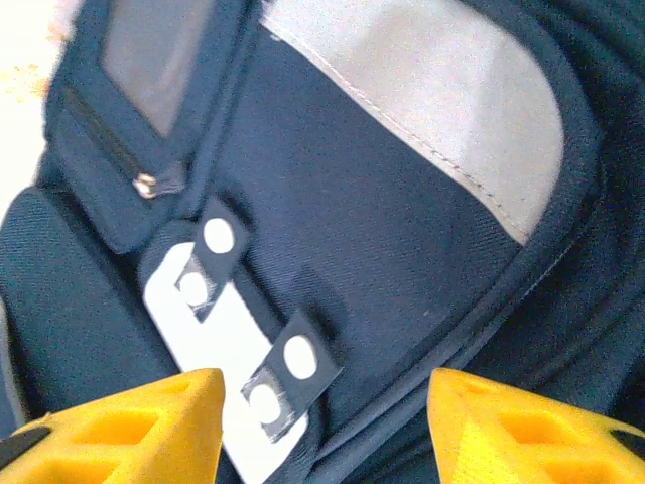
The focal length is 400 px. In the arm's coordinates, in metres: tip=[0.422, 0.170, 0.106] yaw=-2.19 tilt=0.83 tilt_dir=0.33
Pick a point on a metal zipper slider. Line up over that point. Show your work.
Metal zipper slider: at (171, 182)
Going straight down, the gripper lands at: (418, 347)
Error right in the image ≈ -0.114 m
Error up in the image ≈ 0.061 m
Image right, in the arm's axes = (cos(yaw), sin(yaw)) = (cos(-2.19), sin(-2.19)) = (-0.580, -0.814)
Image up, in the arm's axes = (-sin(yaw), cos(yaw)) = (0.814, -0.580)
Move = error right × image right + error up × image up = -0.114 × (-0.580, -0.814) + 0.061 × (0.814, -0.580) = (0.116, 0.057) m
New position = tip + move = (0.422, 0.170) + (0.116, 0.057) = (0.538, 0.227) m
Length of the move = √(0.116² + 0.057²) = 0.129 m
Already lined up (within 0.02 m)? 0.129 ≥ 0.02, so no
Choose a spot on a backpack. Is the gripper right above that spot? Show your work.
Backpack: at (278, 158)
Going straight down, the gripper lands at: (418, 347)
Error right in the image ≈ -0.054 m
Error up in the image ≈ 0.066 m
Image right, in the arm's axes = (cos(yaw), sin(yaw)) = (cos(-2.19), sin(-2.19)) = (-0.580, -0.814)
Image up, in the arm's axes = (-sin(yaw), cos(yaw)) = (0.814, -0.580)
Move = error right × image right + error up × image up = -0.054 × (-0.580, -0.814) + 0.066 × (0.814, -0.580) = (0.085, 0.006) m
New position = tip + move = (0.422, 0.170) + (0.085, 0.006) = (0.507, 0.176) m
Length of the move = √(0.085² + 0.006²) = 0.085 m
Lined up (within 0.02 m)? 0.085 ≥ 0.02, so no
